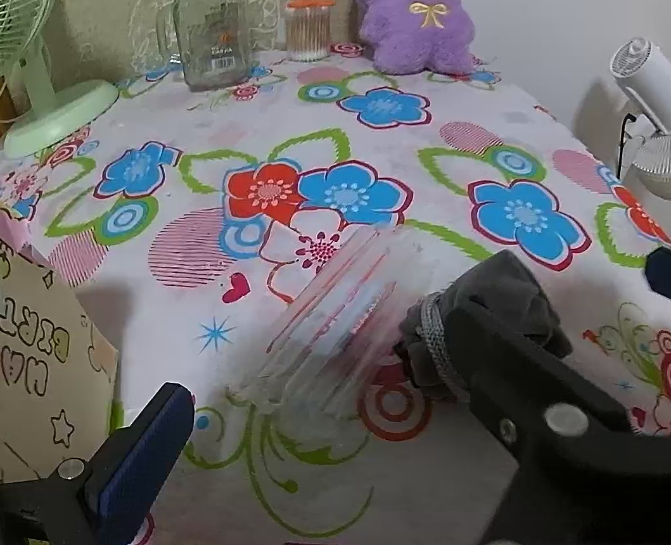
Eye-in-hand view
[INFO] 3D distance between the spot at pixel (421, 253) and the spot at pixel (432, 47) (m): 0.296
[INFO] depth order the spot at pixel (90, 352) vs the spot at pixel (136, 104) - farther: spot at pixel (136, 104)
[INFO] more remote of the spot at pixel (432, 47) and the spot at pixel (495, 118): spot at pixel (432, 47)
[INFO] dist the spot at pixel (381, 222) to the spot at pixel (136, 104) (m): 0.343
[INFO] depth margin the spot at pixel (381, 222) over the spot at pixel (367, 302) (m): 0.061
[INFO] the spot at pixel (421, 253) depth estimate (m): 0.198
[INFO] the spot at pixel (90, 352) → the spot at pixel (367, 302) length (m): 0.116
